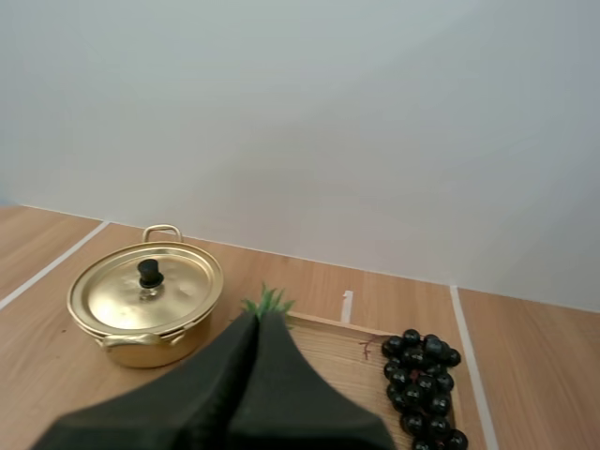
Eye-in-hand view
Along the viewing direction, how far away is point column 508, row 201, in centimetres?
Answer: approximately 49.4 centimetres
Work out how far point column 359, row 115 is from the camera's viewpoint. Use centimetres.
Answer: approximately 47.2 centimetres
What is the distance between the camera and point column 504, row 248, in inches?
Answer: approximately 21.0 inches
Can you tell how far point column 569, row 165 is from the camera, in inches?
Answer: approximately 17.9 inches
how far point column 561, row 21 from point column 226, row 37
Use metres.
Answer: approximately 0.375 metres
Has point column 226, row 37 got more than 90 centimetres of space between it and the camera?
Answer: no
